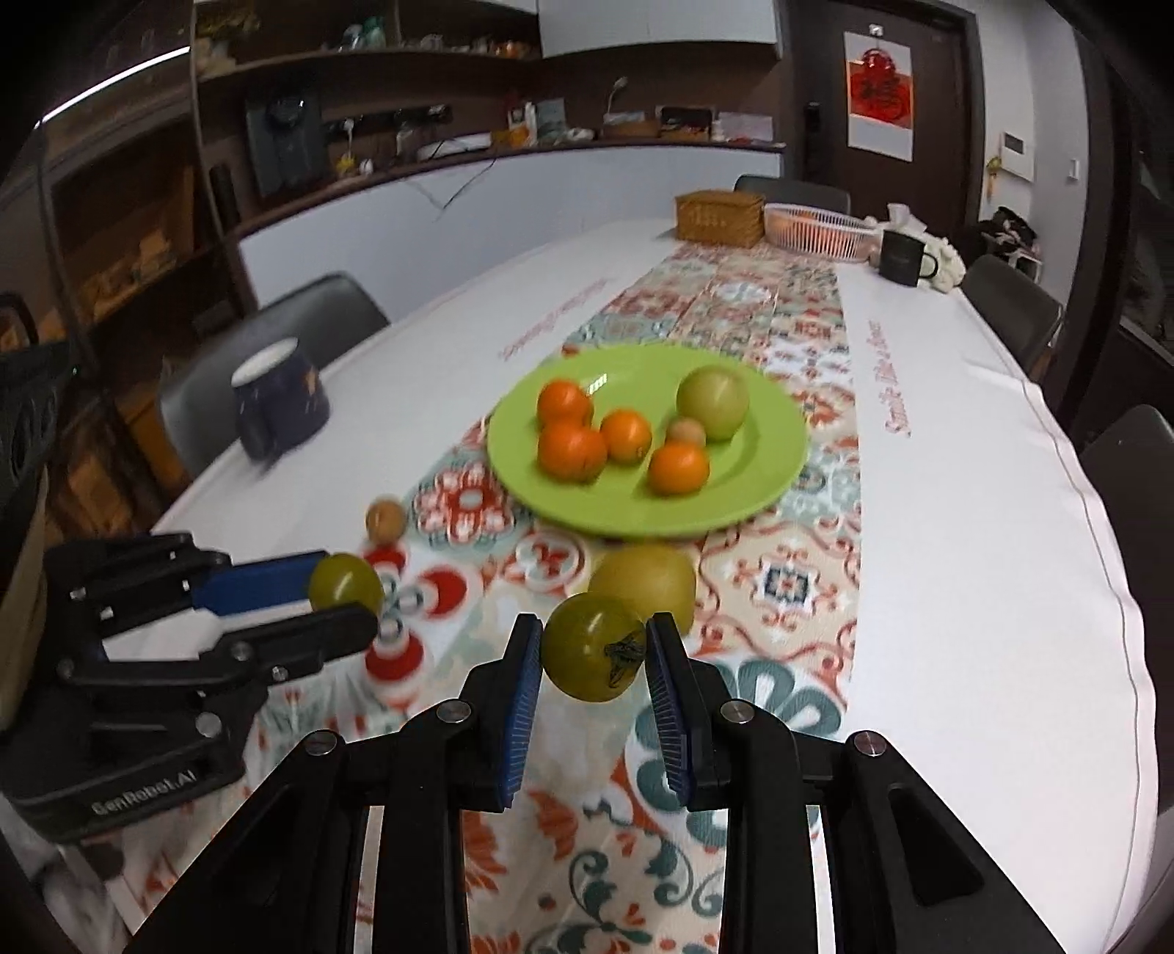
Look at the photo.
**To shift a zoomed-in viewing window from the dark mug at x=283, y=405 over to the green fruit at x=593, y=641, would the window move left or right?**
right

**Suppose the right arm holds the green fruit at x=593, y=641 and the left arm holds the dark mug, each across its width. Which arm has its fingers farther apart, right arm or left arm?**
left arm

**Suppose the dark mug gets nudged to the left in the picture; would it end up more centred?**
no

